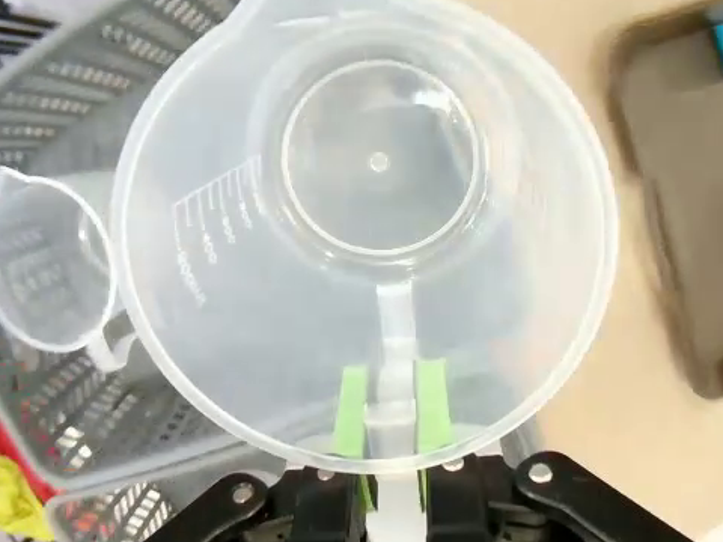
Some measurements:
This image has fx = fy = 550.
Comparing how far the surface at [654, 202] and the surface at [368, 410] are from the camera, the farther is the surface at [654, 202].
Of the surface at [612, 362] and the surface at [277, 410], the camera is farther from the surface at [612, 362].
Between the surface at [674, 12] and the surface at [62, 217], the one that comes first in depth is the surface at [674, 12].
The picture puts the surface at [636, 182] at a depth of 34.7 cm.
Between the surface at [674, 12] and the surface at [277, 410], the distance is 34.2 cm.
